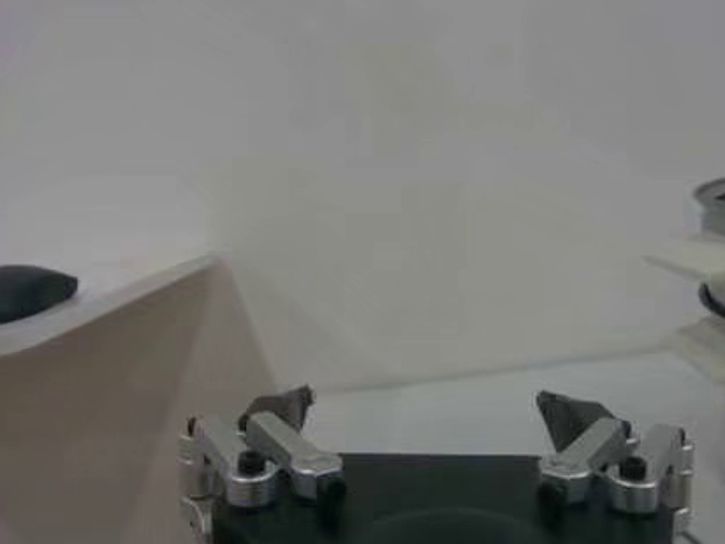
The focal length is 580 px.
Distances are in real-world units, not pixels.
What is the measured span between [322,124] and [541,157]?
259mm

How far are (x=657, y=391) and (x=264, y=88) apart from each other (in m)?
0.552

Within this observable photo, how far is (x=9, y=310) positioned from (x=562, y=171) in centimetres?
55.9

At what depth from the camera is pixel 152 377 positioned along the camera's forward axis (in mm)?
810

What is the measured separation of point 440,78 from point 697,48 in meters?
0.283

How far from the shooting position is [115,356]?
812 mm

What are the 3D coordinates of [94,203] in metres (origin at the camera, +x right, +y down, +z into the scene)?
(-0.341, -0.088, 0.761)

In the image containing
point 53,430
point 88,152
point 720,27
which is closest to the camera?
point 720,27

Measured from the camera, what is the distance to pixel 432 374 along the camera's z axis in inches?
28.89

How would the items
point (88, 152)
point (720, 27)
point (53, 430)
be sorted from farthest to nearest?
point (53, 430)
point (88, 152)
point (720, 27)

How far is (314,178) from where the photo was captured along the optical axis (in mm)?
704

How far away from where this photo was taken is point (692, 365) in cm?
34.8

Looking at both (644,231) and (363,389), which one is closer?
(644,231)

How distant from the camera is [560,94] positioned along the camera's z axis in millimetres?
634

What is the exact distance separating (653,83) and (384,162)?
0.316 metres

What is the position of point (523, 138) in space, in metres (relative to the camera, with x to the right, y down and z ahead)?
(0.186, -0.154, 0.652)

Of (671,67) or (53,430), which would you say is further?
(53,430)

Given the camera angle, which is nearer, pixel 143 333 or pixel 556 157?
pixel 556 157

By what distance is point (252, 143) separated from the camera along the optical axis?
70.6cm

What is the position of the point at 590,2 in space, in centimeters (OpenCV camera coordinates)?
(25.0, -29.4, 60.8)

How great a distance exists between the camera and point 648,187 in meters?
0.640

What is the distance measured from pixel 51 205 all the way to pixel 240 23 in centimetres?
34.2

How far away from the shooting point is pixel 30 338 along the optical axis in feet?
1.502
